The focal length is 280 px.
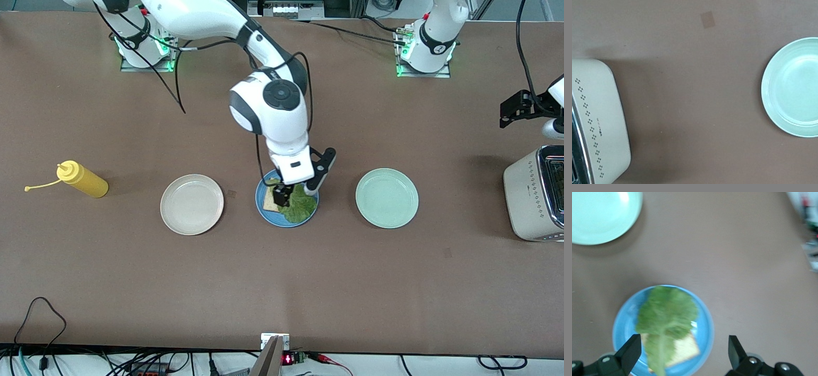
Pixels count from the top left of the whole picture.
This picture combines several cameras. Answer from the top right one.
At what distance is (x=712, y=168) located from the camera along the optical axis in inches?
23.47

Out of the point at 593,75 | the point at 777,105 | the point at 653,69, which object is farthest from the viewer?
the point at 653,69

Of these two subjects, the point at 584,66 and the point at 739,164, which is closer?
the point at 584,66

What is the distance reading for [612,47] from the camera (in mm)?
604

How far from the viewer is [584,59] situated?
0.536m

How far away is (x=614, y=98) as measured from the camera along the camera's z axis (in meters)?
0.568

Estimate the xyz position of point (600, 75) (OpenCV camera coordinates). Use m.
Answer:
(-0.172, -0.029, 0.538)

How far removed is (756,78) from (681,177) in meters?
0.276

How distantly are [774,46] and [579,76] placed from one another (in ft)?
1.187

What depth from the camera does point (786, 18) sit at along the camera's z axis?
548 millimetres

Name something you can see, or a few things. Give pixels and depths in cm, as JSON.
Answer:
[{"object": "toaster", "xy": [593, 127], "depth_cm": 47.2}]

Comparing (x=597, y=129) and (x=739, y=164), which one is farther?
(x=739, y=164)

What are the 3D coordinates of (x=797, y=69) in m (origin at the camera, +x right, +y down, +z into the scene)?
(0.208, -0.046, 0.547)

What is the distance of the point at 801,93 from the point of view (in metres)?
0.549

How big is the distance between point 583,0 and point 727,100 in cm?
35.4

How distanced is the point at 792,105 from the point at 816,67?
0.299 feet

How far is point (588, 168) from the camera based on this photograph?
440 mm

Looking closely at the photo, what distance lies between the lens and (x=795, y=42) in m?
0.525
